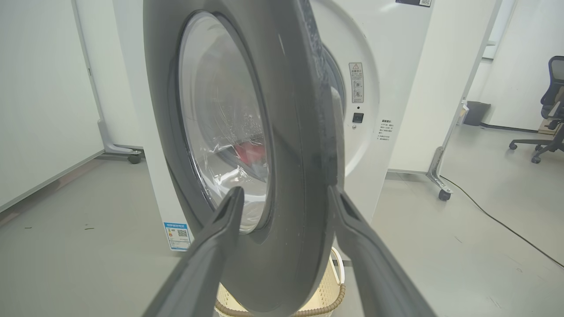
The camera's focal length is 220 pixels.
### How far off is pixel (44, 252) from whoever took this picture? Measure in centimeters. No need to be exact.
approx. 61 centimeters

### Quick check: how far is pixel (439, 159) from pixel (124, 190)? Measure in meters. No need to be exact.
approx. 1.57 meters

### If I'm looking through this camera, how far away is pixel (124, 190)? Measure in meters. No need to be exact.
approx. 0.94 meters

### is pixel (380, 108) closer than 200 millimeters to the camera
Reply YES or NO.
NO

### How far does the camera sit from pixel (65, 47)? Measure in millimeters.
approx. 844 millimeters

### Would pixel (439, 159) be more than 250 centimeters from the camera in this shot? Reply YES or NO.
NO

